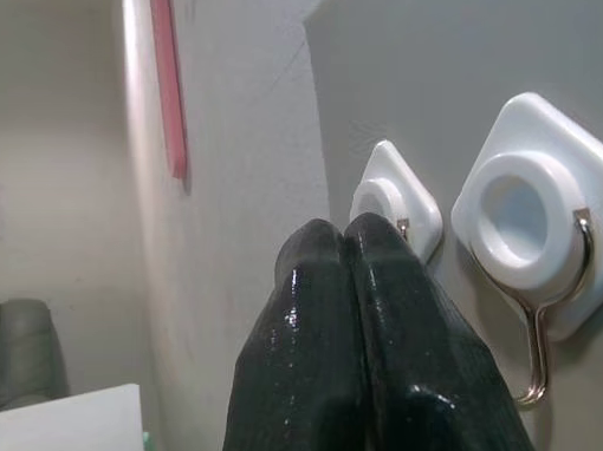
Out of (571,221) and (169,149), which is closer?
(571,221)

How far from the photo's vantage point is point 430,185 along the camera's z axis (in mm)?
137

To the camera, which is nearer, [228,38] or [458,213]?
[458,213]

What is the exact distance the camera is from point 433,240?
13.3cm

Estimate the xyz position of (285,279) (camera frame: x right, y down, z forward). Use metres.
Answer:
(-0.002, 0.008, 0.073)

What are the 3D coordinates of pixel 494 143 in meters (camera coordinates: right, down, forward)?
(0.045, -0.019, 0.109)

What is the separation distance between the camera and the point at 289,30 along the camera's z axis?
0.23m

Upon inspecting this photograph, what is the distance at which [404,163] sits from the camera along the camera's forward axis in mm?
148

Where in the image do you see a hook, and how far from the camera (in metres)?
[552,209], 0.091 metres

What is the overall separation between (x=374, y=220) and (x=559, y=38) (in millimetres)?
52

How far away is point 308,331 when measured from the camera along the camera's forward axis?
0.06 m

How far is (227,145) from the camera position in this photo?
373 millimetres

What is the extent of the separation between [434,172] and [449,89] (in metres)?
0.02

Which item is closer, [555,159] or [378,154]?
[555,159]

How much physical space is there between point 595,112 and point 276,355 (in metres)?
0.07

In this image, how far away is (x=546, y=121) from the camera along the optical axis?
0.10m

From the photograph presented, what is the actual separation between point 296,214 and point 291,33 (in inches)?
3.48

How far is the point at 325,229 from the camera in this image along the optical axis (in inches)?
3.75
